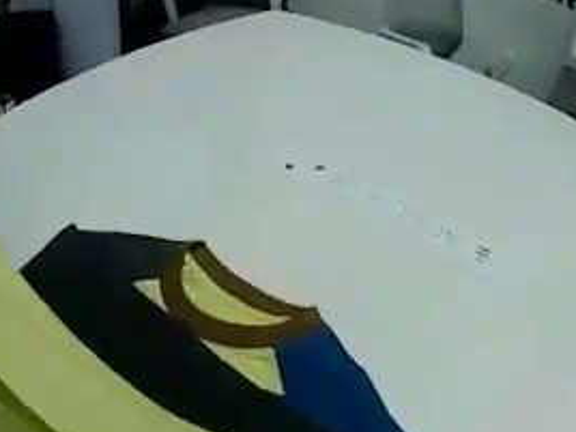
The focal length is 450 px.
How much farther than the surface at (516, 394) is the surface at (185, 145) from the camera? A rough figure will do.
Just about 9 in.
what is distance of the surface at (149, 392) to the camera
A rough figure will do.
Its depth is about 11 in.
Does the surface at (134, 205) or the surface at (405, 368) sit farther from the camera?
The surface at (134, 205) is further away.
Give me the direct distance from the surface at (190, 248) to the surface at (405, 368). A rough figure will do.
I get 8 in.
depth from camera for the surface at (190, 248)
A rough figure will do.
Its depth is about 15 in.
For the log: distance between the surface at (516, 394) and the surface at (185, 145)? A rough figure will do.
It comes to 17 in.
